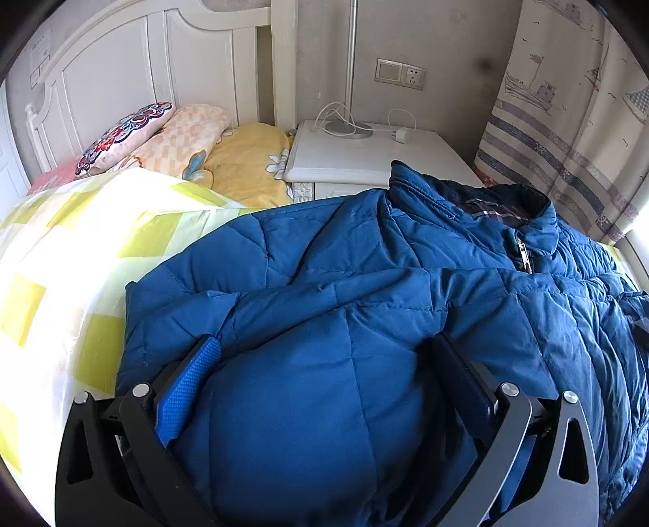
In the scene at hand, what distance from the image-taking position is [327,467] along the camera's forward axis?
0.068m

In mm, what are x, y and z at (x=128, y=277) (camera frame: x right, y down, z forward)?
(-155, 7, 151)

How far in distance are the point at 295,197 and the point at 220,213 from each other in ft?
1.201

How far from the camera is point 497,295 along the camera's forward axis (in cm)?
12.0

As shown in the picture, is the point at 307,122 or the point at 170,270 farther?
the point at 307,122

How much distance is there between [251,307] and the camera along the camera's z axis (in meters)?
0.116

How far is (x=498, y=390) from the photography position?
63 mm

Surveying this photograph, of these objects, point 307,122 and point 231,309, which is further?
point 307,122

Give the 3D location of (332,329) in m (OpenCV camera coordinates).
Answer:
(0.003, 0.026, 0.106)

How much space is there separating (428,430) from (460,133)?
102.5 centimetres

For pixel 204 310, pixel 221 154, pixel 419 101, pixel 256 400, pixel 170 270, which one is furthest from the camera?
pixel 419 101

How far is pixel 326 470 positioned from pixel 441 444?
0.155ft

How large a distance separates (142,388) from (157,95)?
0.994 metres

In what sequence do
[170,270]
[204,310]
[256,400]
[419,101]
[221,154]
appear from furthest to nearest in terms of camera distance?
[419,101] → [221,154] → [170,270] → [204,310] → [256,400]

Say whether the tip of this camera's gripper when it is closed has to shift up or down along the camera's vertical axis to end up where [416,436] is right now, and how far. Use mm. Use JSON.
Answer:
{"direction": "down", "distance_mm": 33}

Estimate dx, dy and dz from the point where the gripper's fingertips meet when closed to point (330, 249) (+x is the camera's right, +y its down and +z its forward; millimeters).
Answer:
(3, -47, 20)

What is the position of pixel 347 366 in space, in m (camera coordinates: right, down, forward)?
(0.009, 0.040, 0.097)

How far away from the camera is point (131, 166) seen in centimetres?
42.0

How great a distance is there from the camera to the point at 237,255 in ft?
0.468

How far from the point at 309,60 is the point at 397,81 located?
29.7 cm

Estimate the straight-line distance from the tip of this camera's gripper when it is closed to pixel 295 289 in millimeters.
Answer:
30

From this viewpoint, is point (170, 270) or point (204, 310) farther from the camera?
point (170, 270)

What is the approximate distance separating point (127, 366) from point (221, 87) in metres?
0.868

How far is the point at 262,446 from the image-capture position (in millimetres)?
69

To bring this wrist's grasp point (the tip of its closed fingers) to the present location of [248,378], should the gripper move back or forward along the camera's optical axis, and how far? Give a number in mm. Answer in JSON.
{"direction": "back", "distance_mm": 42}

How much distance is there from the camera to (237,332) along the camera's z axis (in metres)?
0.110

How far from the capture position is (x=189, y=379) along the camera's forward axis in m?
0.079
